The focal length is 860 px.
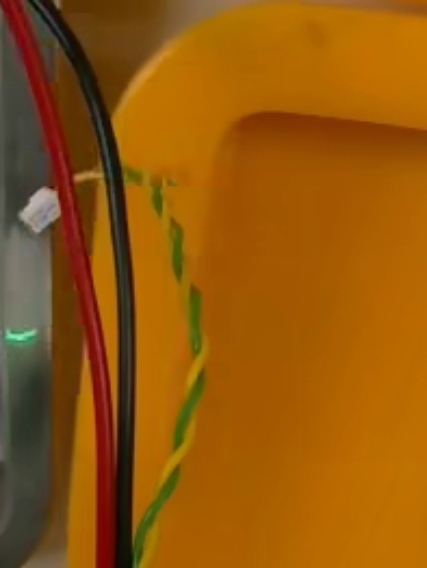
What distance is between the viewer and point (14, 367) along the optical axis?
0.181m

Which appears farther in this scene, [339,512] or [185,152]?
[339,512]

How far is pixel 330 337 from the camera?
0.207 metres

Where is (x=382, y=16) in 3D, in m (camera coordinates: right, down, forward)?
(0.022, -0.035, 0.118)

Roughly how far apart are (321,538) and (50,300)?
0.335 feet

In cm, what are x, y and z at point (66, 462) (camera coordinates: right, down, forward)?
(-3.5, 4.3, 20.0)

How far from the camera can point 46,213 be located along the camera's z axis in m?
0.169

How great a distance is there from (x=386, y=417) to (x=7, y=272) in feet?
0.326

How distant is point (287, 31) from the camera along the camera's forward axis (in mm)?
120

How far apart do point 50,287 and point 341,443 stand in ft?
0.284

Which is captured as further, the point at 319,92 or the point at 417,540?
the point at 417,540

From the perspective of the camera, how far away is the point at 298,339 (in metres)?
0.207

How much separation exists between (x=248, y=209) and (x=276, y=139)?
17 mm

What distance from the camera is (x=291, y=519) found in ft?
0.738

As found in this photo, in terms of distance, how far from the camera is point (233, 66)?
0.121m

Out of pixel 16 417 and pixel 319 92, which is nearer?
pixel 319 92

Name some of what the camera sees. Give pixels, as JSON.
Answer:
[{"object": "cables", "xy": [124, 391]}]

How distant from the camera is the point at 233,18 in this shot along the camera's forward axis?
119 millimetres
